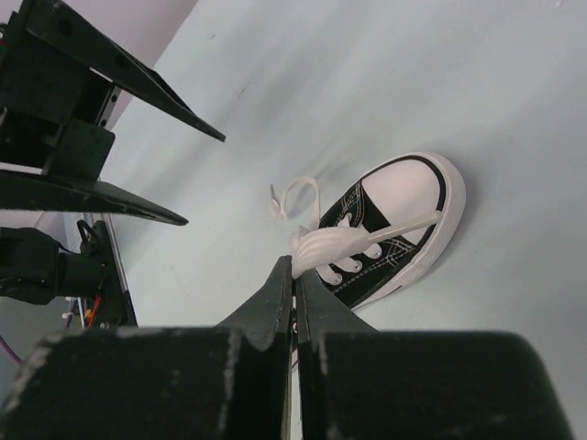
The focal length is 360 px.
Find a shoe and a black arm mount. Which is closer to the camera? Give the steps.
Shoe: at (386, 231), depth: about 23.9 cm
Black arm mount: at (64, 72), depth: about 20.5 cm
Compare the depths: 20.5 < 23.9
Closer to the camera: black arm mount
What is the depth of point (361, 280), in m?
0.259
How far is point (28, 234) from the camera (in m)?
0.459
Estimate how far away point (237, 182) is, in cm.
42.3
